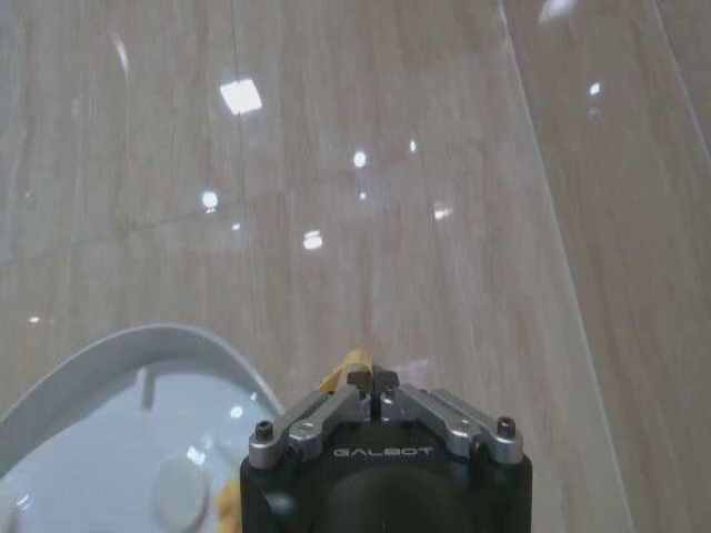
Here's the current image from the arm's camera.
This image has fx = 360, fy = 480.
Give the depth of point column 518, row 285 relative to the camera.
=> Roughly 55.0 centimetres from the viewpoint.
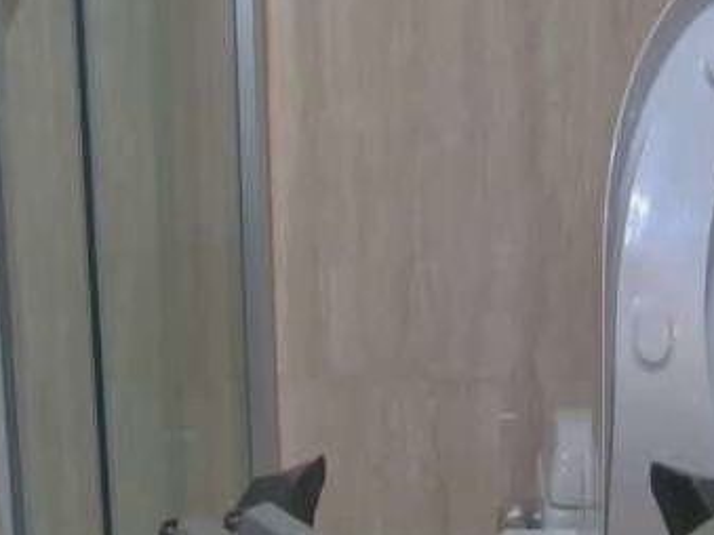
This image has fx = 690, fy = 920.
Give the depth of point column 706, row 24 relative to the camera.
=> Roughly 63.0 centimetres from the viewpoint.
